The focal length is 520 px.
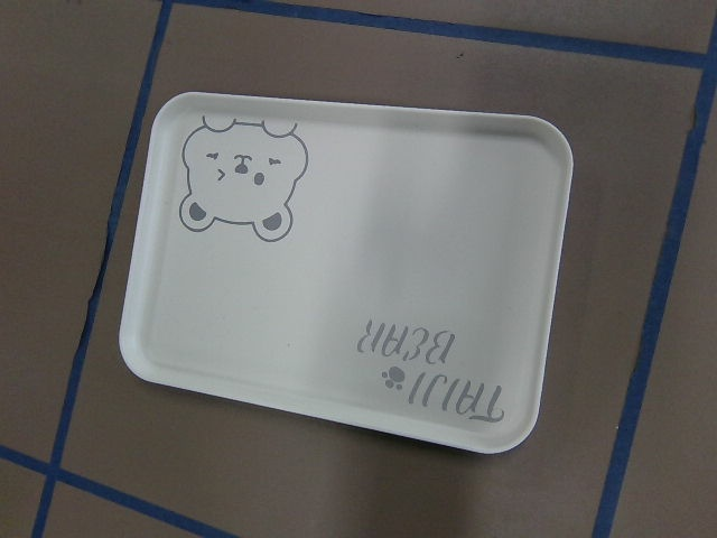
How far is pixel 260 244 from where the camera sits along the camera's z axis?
0.387 m

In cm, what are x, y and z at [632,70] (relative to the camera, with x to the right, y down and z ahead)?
(17.9, -12.9, 33.9)

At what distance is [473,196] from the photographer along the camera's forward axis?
35.5 cm

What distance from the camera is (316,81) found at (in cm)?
38.6

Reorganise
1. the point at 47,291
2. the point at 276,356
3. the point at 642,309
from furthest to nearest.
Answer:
the point at 47,291 → the point at 276,356 → the point at 642,309

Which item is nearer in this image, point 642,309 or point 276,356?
point 642,309

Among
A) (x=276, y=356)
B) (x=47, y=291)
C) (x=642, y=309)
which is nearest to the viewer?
(x=642, y=309)

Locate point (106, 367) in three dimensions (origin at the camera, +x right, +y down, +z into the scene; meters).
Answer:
(-0.201, 0.079, 0.411)

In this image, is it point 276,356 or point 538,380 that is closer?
point 538,380

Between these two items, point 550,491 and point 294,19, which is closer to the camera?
point 550,491

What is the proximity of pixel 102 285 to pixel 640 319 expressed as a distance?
39.5cm

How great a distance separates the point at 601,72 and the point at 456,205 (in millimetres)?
128

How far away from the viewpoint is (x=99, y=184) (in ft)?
1.386

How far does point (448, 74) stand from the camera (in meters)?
0.365

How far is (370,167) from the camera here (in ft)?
1.221

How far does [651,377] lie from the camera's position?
1.069ft

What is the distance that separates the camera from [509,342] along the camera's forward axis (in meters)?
0.344

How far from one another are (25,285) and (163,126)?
181 mm

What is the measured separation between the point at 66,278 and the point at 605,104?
1.399ft

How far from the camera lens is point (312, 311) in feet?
1.234

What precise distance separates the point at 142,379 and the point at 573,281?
12.76 inches

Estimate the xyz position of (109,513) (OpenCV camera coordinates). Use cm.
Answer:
(-19.6, 19.3, 40.3)

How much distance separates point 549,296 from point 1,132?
18.42 inches
